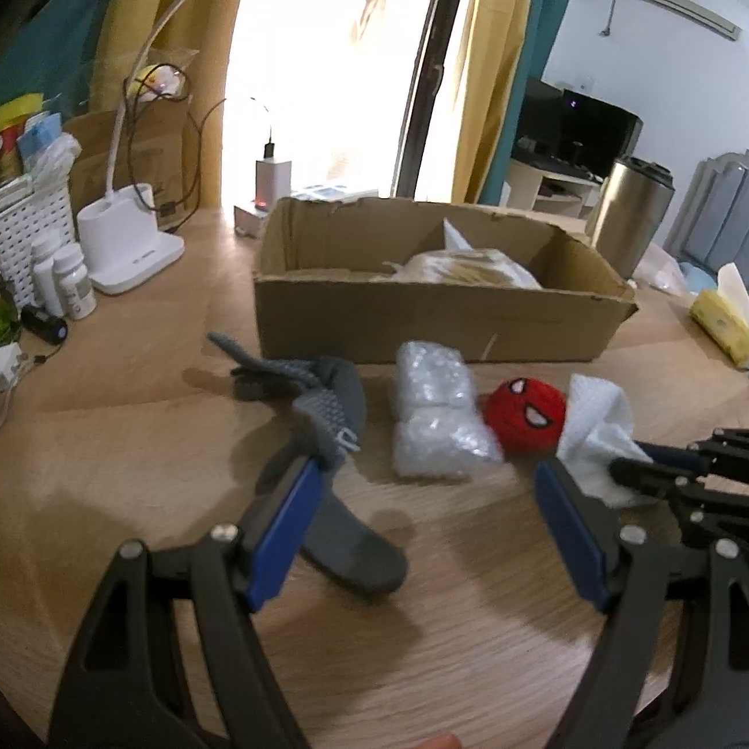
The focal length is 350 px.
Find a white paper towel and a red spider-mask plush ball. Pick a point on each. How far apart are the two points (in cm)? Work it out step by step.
White paper towel: pixel (598, 417), depth ≈ 18.9 cm
Red spider-mask plush ball: pixel (525, 412), depth ≈ 17.9 cm
Offset in the image plane ≈ 5.0 cm
Depth offset = 18.9 - 17.9 = 1.0 cm
Straight-line distance = √(offset in the image plane² + depth offset²) = √(5.0² + 1.0²) = 5.1 cm
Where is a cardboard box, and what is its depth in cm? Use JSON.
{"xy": [355, 318], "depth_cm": 18.8}
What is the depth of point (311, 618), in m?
0.114
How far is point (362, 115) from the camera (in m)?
1.054
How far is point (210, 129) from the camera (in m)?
0.354
